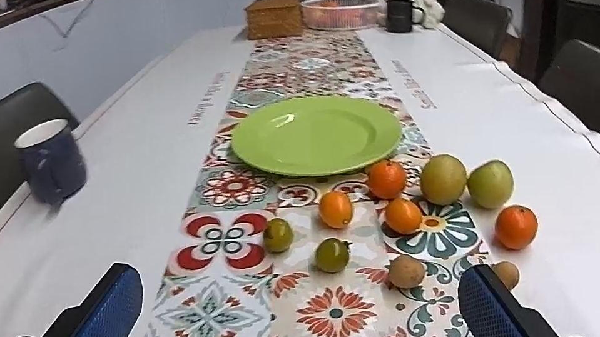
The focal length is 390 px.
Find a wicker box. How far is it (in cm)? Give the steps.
Pixel: (268, 16)
Opposite edges: (247, 20), (301, 14)
Span in the image = sqrt((301 - 247)^2 + (20 - 14)^2) = 54 px
Actual span: about 16.0 cm
Distance from the camera = focal length * actual span / span in the image = 390 * 16.0 / 54 = 115.6 cm
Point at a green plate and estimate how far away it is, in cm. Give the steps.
Pixel: (299, 135)
Opposite edges: (232, 138), (401, 133)
Span in the image = sqrt((401 - 232)^2 + (138 - 133)^2) = 169 px
Actual span: about 21.8 cm
Distance from the camera = focal length * actual span / span in the image = 390 * 21.8 / 169 = 50.3 cm
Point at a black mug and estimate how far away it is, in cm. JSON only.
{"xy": [400, 16], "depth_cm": 104.1}
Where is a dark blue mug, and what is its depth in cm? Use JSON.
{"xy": [52, 163], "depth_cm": 40.6}
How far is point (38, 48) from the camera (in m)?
1.086
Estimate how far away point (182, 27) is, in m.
2.124
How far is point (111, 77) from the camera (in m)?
1.609
